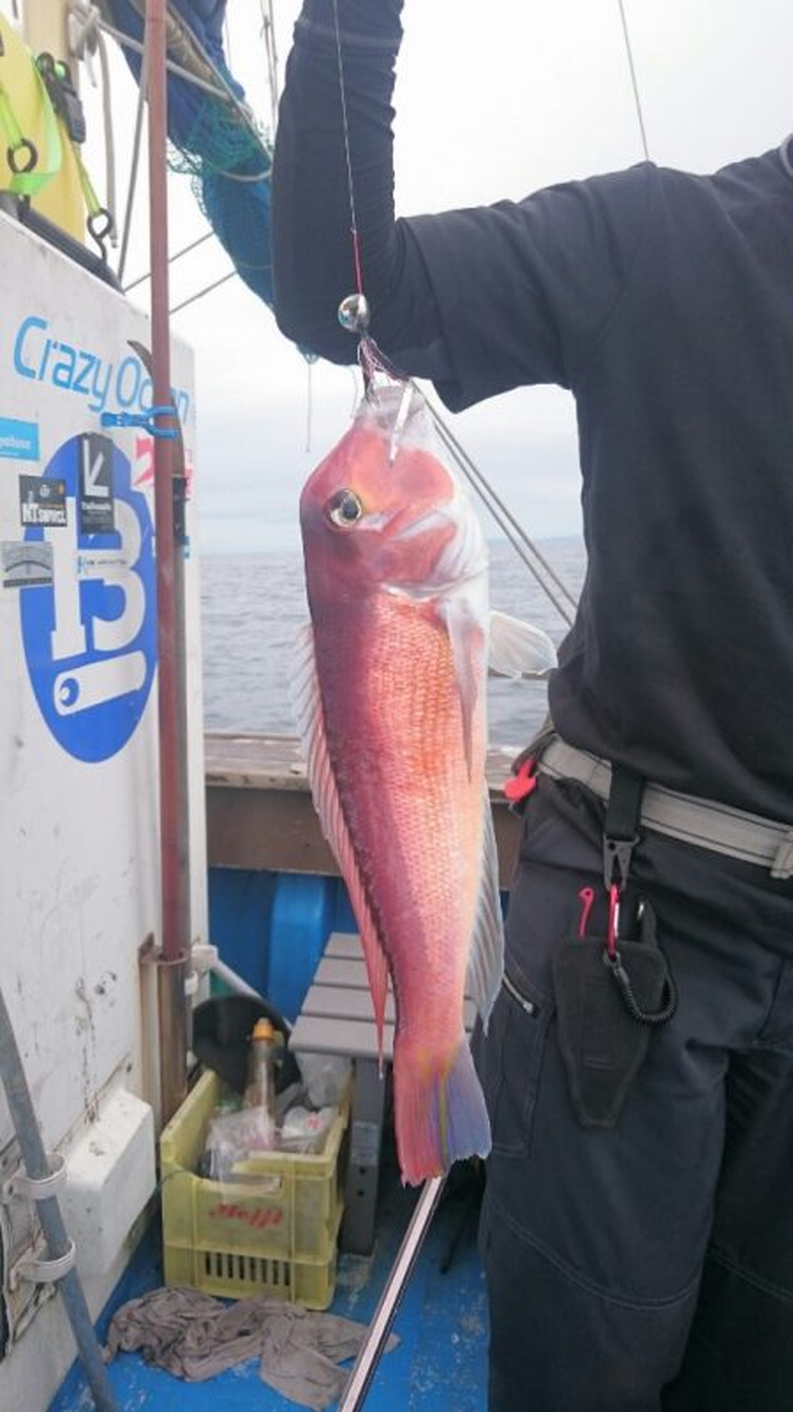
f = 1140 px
<question>closest to cam between the grey towel at x=240, y=1338 and the black pouch on belt at x=608, y=1016?</question>
<answer>black pouch on belt</answer>
<question>closest to cam between point x=520, y=355 and the yellow plastic crate at x=251, y=1213?</question>
<answer>point x=520, y=355</answer>
<question>closest to cam between the plastic bottle at x=263, y=1069 and point x=758, y=1151?</question>
<answer>point x=758, y=1151</answer>
<question>how far away is point x=758, y=732 from the camera in this shot
In metres, please.</question>
<answer>1.079</answer>
